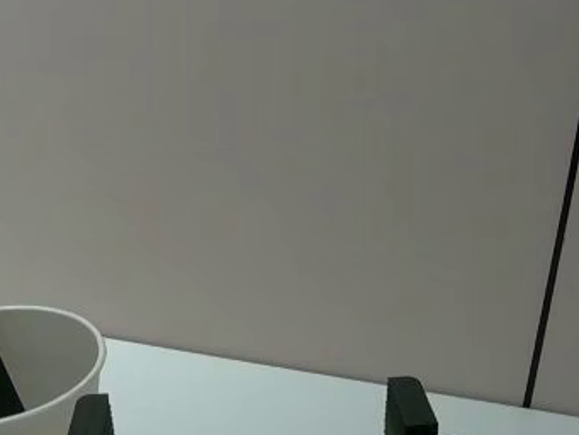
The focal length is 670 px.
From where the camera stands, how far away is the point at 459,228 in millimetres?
406

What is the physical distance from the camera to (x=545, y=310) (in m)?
0.415

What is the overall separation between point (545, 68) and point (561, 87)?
13mm

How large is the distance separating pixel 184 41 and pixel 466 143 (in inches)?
6.89

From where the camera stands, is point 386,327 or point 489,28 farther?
point 386,327

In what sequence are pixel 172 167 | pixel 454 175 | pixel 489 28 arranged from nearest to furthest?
pixel 489 28
pixel 454 175
pixel 172 167

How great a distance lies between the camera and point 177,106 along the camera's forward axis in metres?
0.414

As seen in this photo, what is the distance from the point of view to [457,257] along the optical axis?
0.413 m

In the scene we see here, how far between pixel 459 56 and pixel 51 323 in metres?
0.252

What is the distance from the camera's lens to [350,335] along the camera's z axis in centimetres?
44.8

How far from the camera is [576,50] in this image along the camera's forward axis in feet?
1.169

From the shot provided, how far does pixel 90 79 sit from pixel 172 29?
6.6cm

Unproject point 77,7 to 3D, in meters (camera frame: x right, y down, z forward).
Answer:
(-0.132, -0.130, 0.404)

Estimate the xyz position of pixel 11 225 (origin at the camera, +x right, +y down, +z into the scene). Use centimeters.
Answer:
(-20.4, 0.6, 47.4)

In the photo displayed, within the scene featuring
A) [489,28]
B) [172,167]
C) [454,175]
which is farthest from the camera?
[172,167]

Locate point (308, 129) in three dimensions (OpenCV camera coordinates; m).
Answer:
(0.011, -0.052, 0.403)

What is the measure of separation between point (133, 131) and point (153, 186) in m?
0.038

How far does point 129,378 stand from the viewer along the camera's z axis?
44.7cm

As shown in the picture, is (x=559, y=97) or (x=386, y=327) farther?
(x=386, y=327)

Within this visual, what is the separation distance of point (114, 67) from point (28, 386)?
0.677 ft

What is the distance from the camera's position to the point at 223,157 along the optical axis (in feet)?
1.380

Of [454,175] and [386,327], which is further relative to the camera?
[386,327]

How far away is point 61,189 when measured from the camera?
45.4cm
